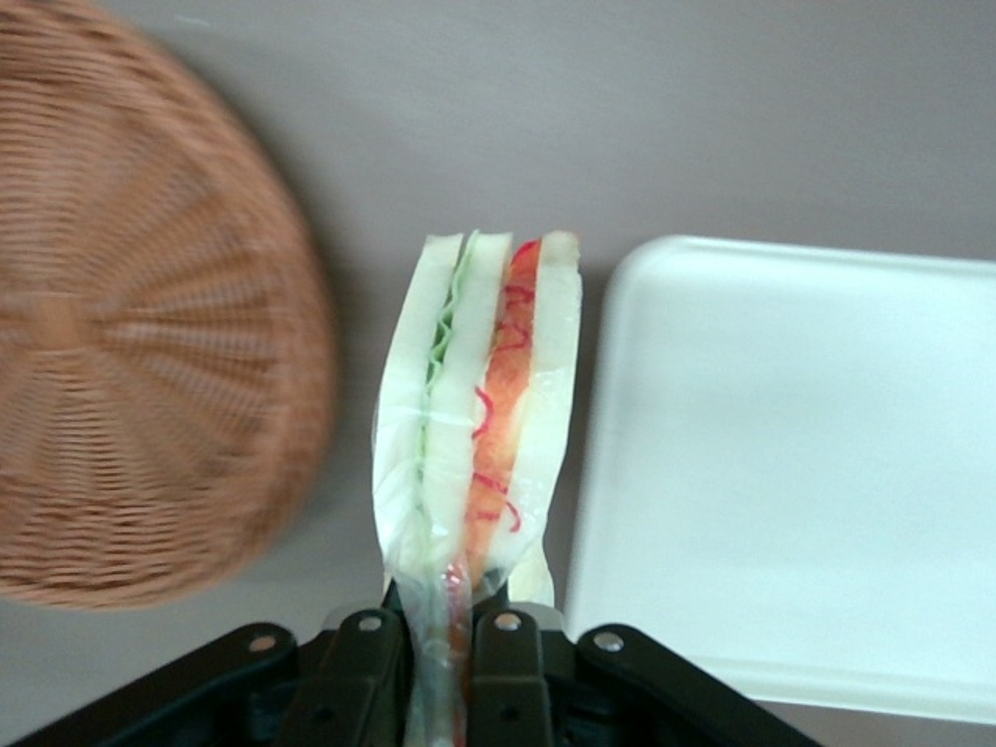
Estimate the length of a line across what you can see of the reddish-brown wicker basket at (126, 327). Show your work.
Real size ≈ 25.4 cm
Edges: (168, 55), (168, 598)
Size in the image = 598 - 55 = 543 px
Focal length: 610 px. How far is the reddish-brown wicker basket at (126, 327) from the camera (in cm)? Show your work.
Distance = focal length * real size / size in the image = 610 * 25.4 / 543 = 28.5 cm
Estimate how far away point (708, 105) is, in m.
0.272
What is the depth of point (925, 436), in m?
0.313
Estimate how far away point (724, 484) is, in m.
0.329
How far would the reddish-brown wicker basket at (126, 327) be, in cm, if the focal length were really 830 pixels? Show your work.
Distance = focal length * real size / size in the image = 830 * 25.4 / 543 = 38.8 cm
